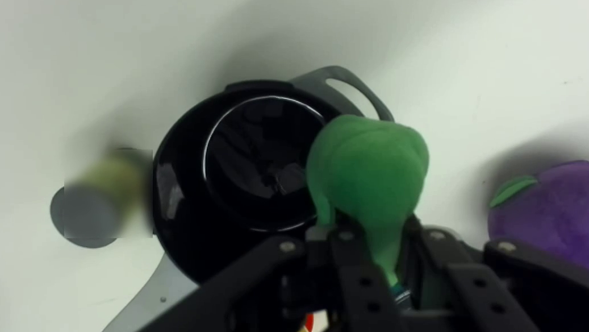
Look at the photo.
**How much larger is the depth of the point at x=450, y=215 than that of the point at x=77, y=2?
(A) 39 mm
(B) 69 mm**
A

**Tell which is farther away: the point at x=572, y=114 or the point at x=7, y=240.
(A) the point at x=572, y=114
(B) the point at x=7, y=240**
B

